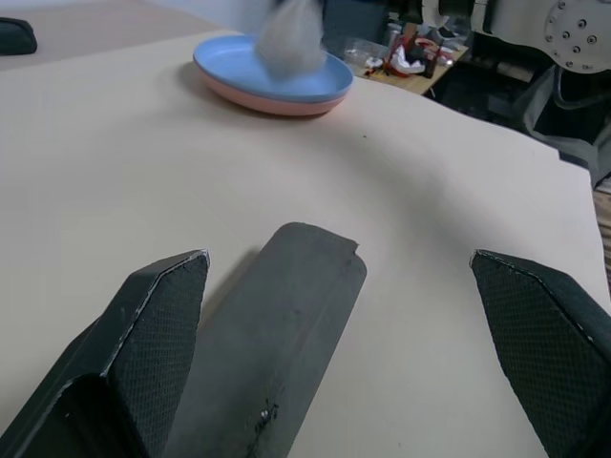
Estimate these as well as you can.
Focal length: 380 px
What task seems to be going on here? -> Robotic tabletop object handling
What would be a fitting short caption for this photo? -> Gripper's view of a tabletop
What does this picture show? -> A gripper's two dark textured fingers reach over a pale tabletop toward a flat dark grey object, with a blurry whitish item above stacked blue and pinkish dishes in the background.
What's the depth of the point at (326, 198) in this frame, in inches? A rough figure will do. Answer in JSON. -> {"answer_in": 12}
